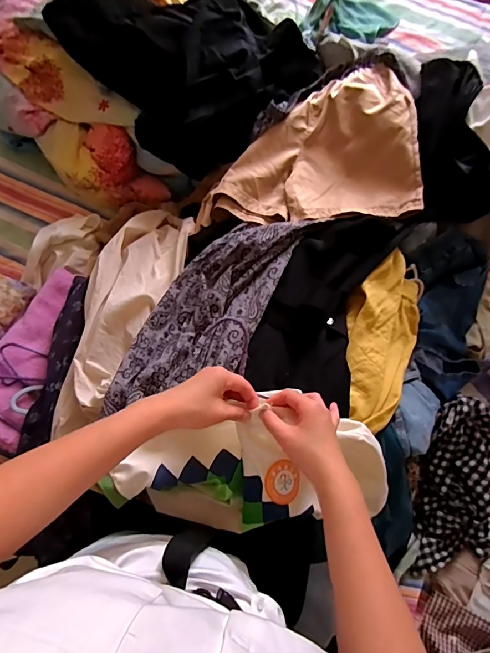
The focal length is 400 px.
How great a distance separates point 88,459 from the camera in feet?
1.214

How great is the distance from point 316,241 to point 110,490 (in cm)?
49.7

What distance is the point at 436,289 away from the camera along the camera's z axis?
734mm

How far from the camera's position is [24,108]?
862 millimetres

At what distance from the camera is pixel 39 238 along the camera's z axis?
0.822m

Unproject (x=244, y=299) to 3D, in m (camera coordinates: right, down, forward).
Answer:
(0.000, -0.045, 0.695)

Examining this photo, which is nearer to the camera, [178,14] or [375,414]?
[375,414]

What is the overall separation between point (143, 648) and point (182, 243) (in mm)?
663

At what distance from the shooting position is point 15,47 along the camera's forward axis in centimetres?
85.6

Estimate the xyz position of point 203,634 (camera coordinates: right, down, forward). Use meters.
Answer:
(-0.023, 0.172, 0.217)

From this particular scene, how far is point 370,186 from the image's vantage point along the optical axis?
76.5 centimetres

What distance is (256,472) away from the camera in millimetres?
503

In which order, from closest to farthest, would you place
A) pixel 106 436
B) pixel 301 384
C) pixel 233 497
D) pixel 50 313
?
pixel 106 436 → pixel 233 497 → pixel 301 384 → pixel 50 313

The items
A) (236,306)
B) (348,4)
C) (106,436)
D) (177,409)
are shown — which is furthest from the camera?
(348,4)

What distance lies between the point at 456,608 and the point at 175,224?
2.956 ft

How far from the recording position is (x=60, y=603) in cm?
19.7

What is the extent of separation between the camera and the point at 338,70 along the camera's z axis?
0.850 metres

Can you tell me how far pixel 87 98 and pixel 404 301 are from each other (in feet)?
2.421

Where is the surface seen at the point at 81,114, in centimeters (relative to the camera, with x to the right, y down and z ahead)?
(-34.1, -44.0, 85.7)

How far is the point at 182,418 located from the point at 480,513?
24.28 inches

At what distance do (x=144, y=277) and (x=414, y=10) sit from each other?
117.4 cm

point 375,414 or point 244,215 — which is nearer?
point 375,414
